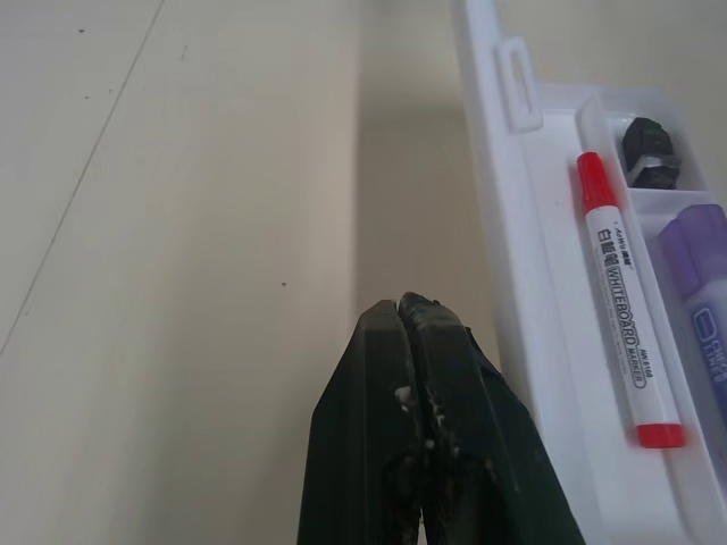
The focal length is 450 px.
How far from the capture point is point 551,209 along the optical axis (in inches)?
7.78

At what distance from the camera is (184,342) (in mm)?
173

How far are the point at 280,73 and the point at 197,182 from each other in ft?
0.254

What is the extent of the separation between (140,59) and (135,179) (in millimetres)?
80

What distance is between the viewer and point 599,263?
0.596 feet

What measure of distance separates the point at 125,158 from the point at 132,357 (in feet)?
0.320

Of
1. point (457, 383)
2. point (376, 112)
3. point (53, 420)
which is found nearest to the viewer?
point (457, 383)

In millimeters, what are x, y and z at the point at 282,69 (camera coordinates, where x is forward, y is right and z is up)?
(235, -43, 108)

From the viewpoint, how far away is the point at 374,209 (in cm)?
19.8

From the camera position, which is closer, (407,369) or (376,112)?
(407,369)

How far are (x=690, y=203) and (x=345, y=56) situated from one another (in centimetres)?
18.3

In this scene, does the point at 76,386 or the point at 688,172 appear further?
the point at 688,172

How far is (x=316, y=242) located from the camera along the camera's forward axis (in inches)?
7.55

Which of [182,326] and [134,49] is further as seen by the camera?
[134,49]

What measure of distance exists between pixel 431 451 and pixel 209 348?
13.0cm

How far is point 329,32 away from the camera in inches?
9.75

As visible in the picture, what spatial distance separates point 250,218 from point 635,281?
0.160m

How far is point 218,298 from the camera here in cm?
18.1

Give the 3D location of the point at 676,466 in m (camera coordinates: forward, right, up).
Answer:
(0.153, 0.109, -0.067)

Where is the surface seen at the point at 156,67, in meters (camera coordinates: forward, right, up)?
(0.234, -0.109, 0.110)

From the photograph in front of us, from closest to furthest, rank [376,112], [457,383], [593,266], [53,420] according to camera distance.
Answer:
[457,383] → [53,420] → [593,266] → [376,112]

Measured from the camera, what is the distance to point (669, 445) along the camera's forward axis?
0.149 meters

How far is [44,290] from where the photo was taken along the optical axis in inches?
7.09
